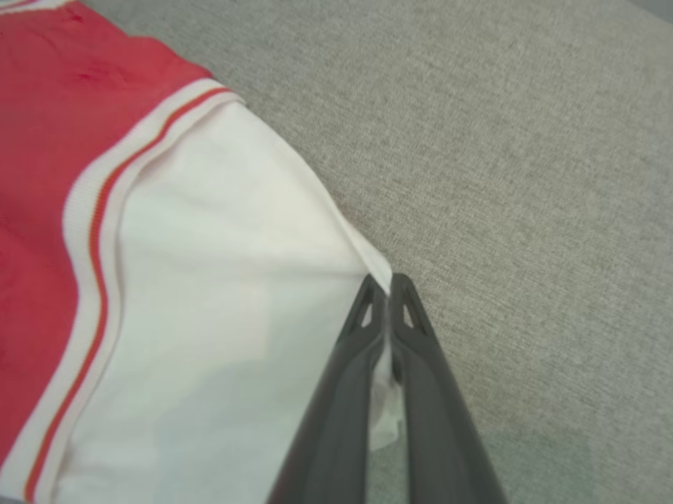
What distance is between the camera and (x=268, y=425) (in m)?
0.113

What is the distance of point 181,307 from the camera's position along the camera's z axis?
0.394 feet

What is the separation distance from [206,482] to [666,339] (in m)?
0.174

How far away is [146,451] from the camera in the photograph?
0.372 feet

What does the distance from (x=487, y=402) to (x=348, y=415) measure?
8.0cm

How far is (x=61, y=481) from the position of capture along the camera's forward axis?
0.111m

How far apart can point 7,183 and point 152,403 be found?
0.296ft

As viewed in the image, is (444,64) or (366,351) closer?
(366,351)

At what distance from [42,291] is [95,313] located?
21 millimetres

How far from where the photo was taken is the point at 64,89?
0.133m

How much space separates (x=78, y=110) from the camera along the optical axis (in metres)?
0.130

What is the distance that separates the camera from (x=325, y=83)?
0.456 feet

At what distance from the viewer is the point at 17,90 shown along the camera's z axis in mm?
133

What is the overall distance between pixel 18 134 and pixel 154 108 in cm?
4.9

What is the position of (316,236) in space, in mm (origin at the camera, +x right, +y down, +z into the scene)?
(-7, -5, 117)

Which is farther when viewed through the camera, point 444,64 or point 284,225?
point 444,64

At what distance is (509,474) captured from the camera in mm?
114

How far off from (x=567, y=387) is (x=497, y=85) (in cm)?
12.4

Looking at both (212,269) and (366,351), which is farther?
(212,269)

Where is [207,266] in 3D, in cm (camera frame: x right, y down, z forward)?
(-4.3, 0.5, 12.0)

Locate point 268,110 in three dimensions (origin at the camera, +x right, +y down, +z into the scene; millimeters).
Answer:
(-27, -56, 137)
